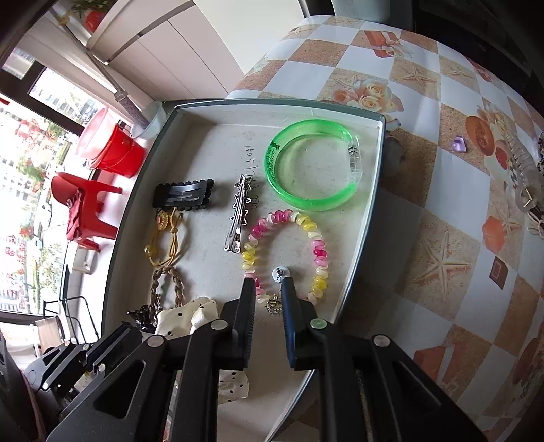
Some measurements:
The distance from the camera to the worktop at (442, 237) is 11.2 centimetres.
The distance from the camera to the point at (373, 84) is 15.3 centimetres.
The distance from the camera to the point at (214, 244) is 16.6 centimetres.
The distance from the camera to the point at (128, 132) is 104.5 centimetres.
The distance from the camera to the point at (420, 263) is 11.6 centimetres.
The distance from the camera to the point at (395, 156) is 13.6 centimetres.
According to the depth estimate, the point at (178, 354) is 6.3 centimetres from the camera.
